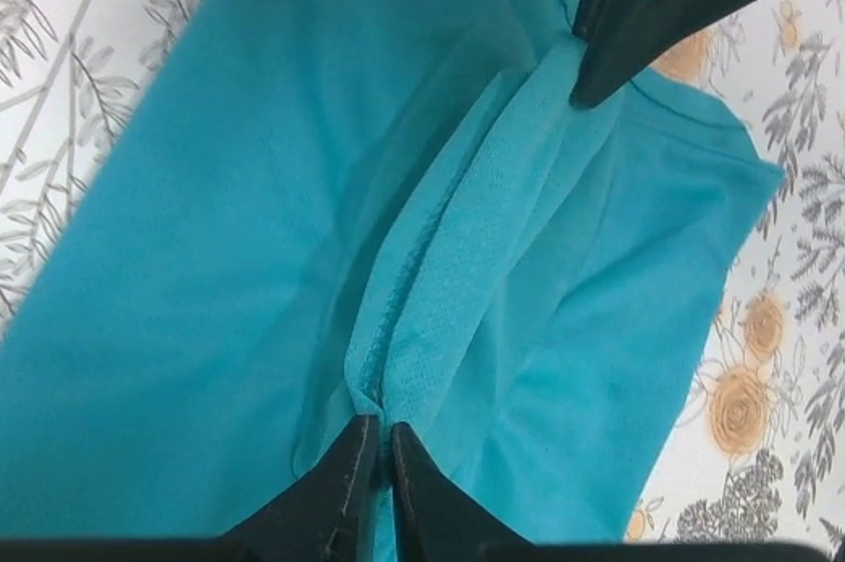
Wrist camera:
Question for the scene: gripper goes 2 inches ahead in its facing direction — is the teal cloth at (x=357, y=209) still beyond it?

Yes.

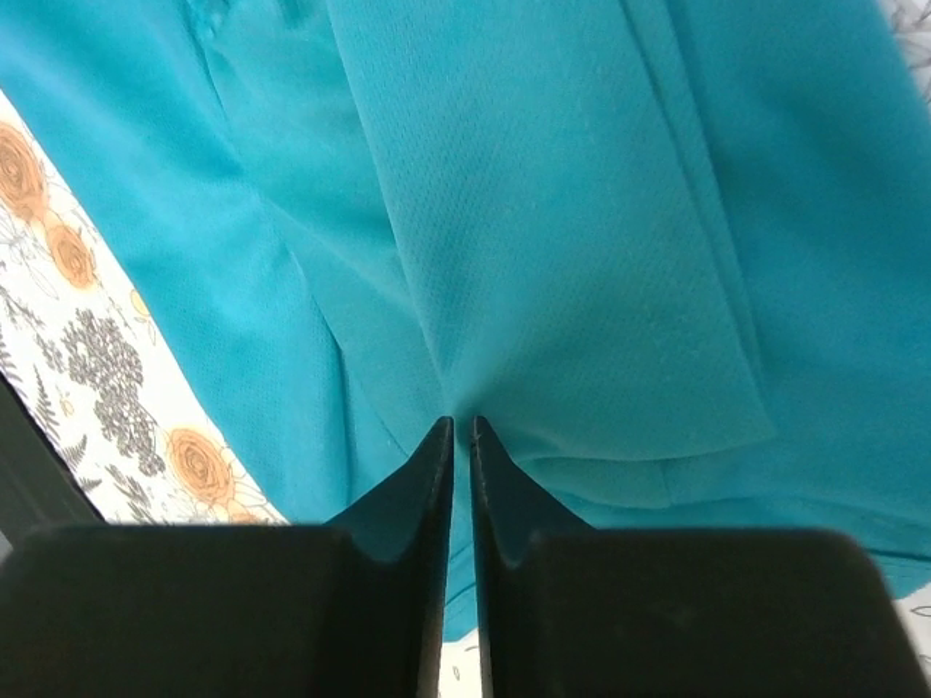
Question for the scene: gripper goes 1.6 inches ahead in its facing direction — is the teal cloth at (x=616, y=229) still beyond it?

No.

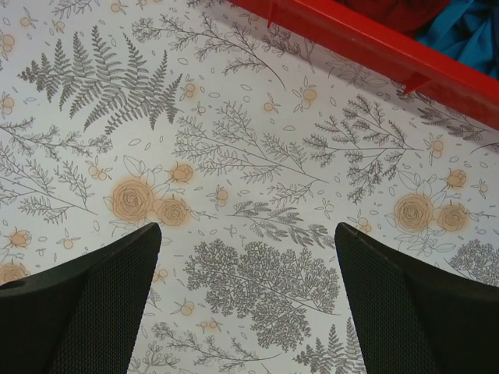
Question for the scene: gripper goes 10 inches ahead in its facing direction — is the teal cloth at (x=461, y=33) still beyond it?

No.

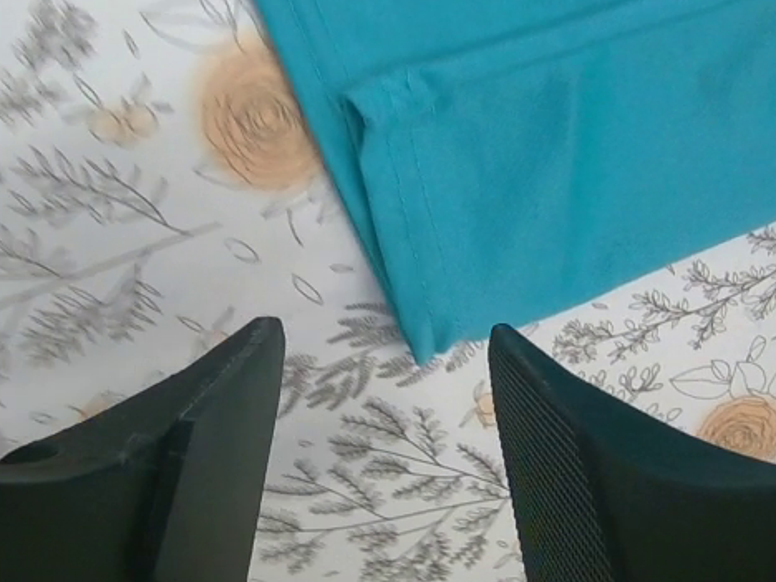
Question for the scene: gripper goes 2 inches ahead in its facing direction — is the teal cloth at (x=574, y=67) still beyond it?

Yes.

